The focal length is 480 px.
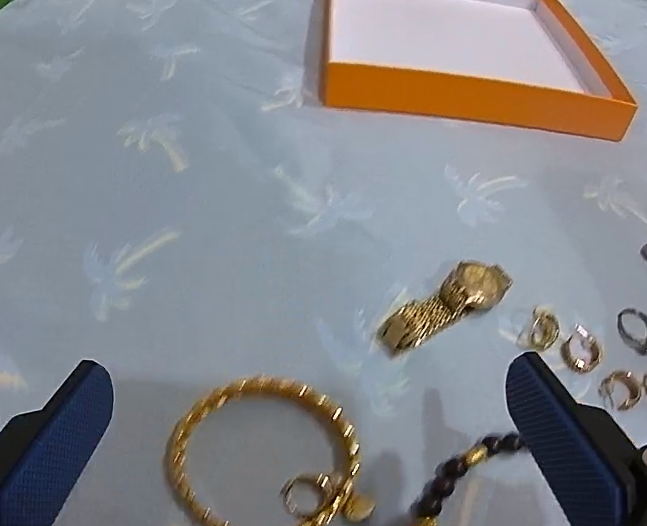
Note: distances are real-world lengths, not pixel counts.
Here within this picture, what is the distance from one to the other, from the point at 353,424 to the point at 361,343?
3.2 centimetres

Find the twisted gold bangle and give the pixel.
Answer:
(262, 457)

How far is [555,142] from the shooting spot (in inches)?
10.58

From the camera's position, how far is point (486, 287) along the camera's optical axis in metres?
0.189

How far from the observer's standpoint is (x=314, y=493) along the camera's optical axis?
0.142 m

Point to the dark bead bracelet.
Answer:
(493, 509)

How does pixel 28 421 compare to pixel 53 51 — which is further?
pixel 53 51

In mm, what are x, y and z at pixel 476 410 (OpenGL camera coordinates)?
(55, -54, -164)

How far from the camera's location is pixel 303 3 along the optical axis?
14.00 inches

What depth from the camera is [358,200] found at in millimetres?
226

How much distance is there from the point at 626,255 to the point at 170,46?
1.048 ft

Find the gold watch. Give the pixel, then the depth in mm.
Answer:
(442, 309), 187 mm

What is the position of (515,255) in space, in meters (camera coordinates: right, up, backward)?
(0.088, 0.002, -0.210)

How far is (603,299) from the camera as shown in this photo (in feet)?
0.645

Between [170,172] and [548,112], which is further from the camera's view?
[548,112]

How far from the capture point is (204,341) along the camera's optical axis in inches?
6.86

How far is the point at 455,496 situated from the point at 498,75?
0.925 feet

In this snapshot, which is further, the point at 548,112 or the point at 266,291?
the point at 548,112

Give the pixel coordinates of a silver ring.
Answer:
(637, 331)

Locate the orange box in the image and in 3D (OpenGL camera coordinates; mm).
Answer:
(470,92), at (85, 96, -257)

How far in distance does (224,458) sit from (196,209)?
4.52 inches

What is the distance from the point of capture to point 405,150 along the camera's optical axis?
9.91 inches

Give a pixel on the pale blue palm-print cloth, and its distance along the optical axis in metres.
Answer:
(30, 195), 0.213 metres
